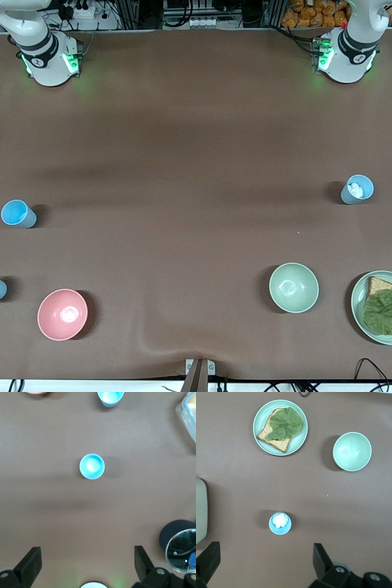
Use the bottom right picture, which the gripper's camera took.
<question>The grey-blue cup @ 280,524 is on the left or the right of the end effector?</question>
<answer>right</answer>
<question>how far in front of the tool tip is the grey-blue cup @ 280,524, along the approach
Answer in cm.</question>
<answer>41.8</answer>
